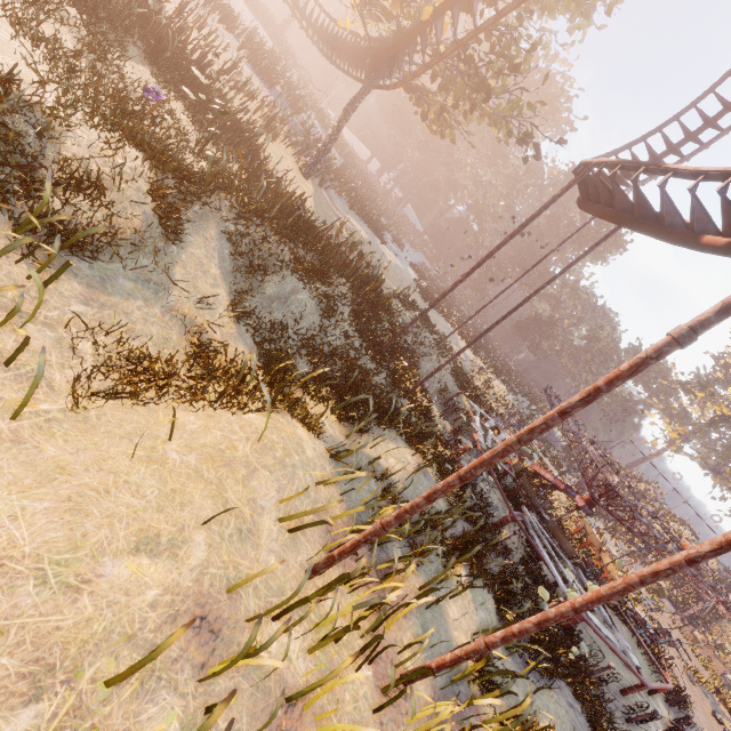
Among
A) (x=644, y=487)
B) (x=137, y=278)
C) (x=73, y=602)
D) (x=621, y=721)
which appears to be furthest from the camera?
(x=644, y=487)

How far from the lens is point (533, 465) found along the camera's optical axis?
20.1m

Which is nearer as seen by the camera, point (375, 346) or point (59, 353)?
point (59, 353)

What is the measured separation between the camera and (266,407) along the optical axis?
22.1 ft

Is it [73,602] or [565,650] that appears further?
[565,650]

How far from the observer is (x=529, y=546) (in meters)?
13.7

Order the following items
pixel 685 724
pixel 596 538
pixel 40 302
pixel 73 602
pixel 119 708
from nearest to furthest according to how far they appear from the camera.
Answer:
pixel 119 708
pixel 73 602
pixel 40 302
pixel 685 724
pixel 596 538

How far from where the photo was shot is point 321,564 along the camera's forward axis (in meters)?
5.23

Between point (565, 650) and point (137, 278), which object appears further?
point (565, 650)

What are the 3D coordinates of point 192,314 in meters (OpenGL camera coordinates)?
(-3.55, 1.04, -7.51)

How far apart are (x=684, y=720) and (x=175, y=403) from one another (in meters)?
19.0

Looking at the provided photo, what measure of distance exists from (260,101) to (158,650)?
2520cm

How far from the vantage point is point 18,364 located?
458cm

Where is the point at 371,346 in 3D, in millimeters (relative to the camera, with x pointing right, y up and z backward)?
(241, 722, -14000)

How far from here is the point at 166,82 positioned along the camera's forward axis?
1141 cm

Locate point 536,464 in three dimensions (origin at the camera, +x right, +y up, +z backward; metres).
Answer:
(9.32, -5.39, -19.95)

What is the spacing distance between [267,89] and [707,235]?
27059mm

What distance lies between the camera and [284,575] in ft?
16.3

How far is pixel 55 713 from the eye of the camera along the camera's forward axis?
2576 millimetres

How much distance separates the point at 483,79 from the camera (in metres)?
17.6

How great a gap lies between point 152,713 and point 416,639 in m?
4.45

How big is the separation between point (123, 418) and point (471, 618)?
27.2 feet

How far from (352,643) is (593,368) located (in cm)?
7776
